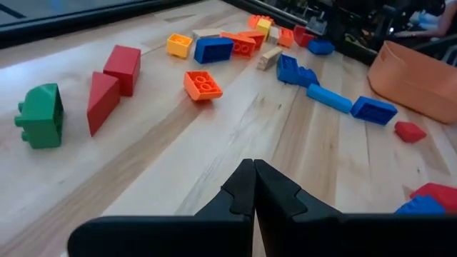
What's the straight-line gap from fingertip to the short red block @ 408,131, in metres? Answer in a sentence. The gap between the jaw tips and the short red block @ 408,131 is about 0.351 m.
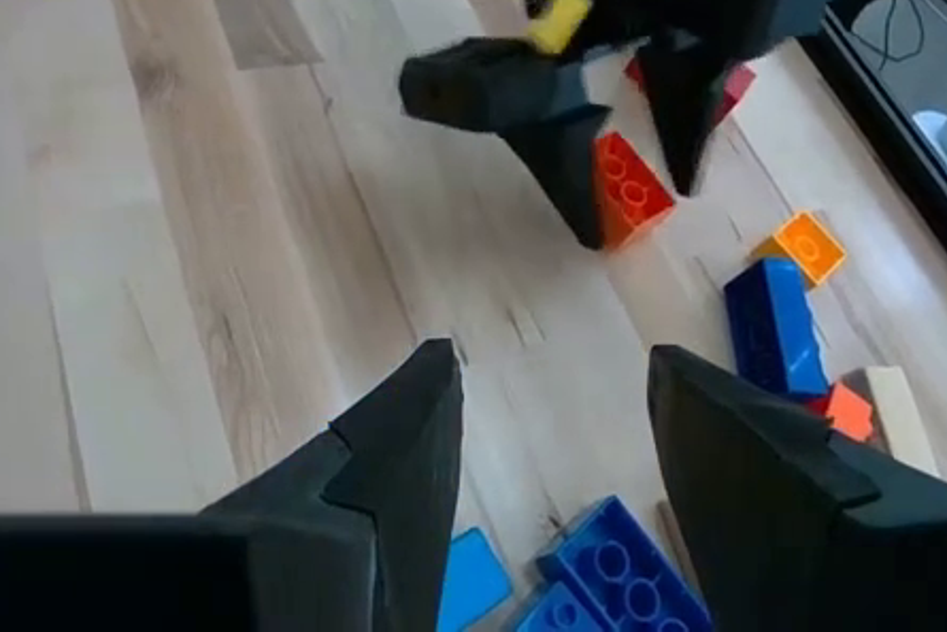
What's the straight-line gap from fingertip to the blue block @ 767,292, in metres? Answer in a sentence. The gap between the jaw tips and the blue block @ 767,292 is about 0.230 m.
